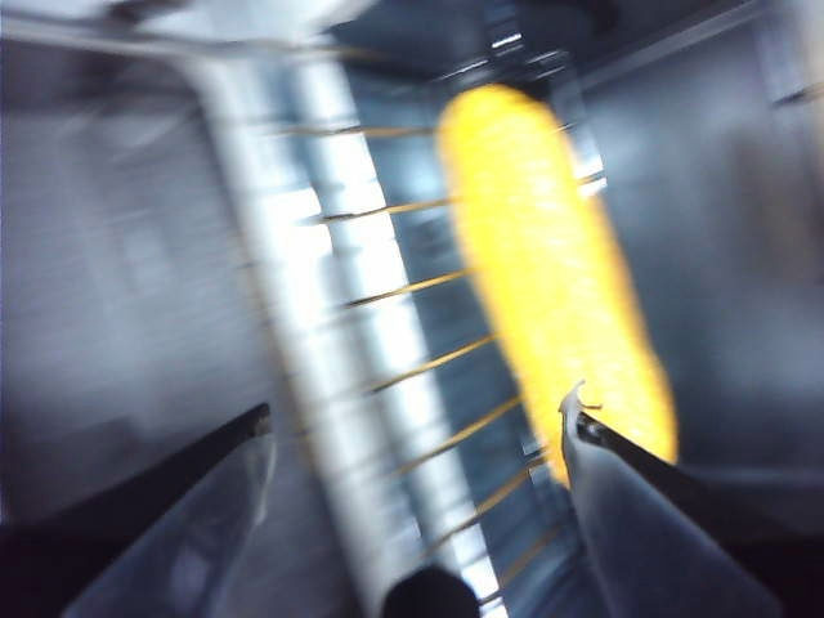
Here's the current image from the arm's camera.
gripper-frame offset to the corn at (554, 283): right 4.4 cm; up 1.1 cm; forward 6.5 cm
